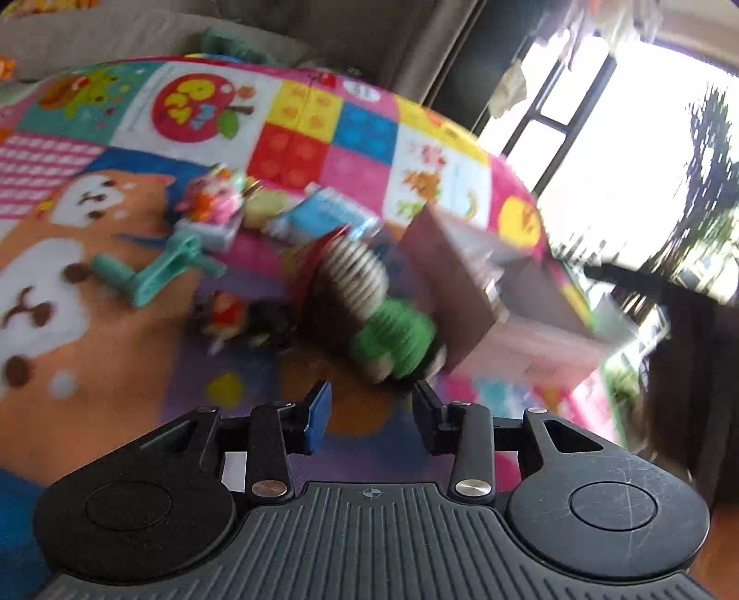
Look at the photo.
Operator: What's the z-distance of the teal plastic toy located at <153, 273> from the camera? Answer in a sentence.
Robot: The camera is separated from the teal plastic toy located at <153, 273> by 18.5 cm.
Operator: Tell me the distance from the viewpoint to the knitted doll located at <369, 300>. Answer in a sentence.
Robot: In this image, the depth of the knitted doll located at <369, 300> is roughly 21.8 cm.
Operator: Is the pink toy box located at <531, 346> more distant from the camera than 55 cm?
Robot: Nope
